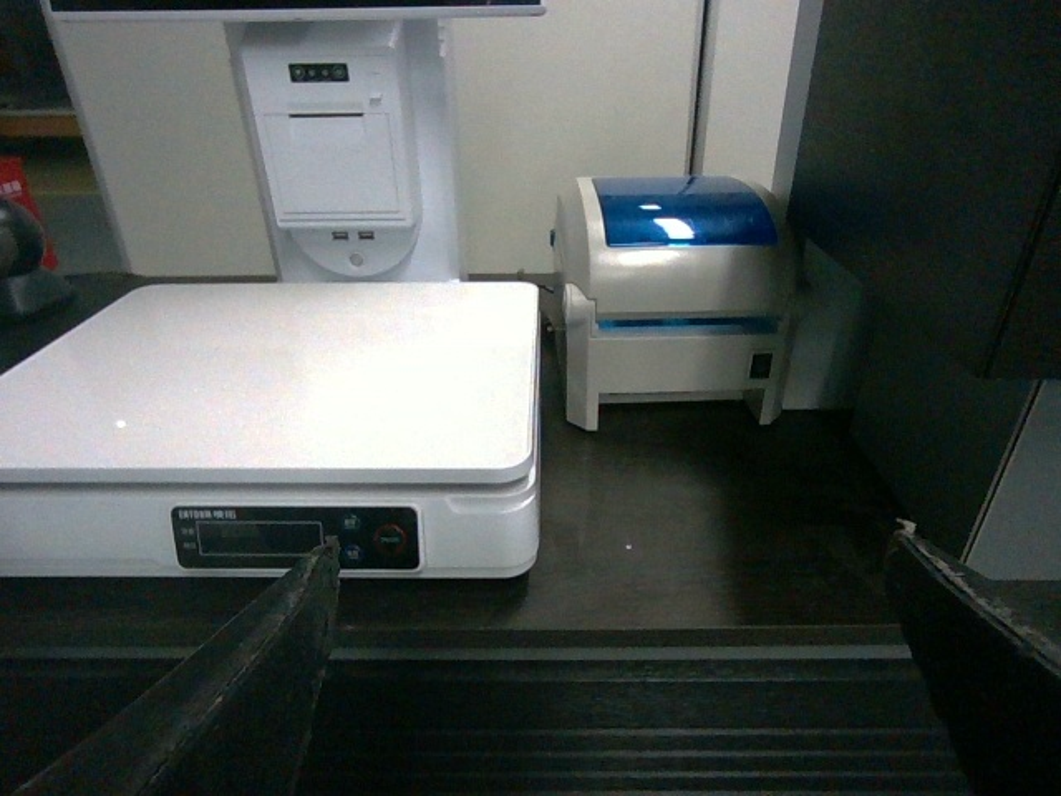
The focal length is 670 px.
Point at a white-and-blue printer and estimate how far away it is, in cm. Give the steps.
Location: (675, 266)
Endpoints: (562, 304), (791, 297)
Apparent span = √((791 − 562)² + (304 − 297)²) = 229 px
Real span ≈ 16.8 cm
Depth = focal length × real span / apparent span = 670 × 16.8 / 229 = 49.2 cm
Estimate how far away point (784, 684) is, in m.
0.389
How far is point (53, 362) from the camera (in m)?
0.454
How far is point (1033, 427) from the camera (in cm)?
32.6
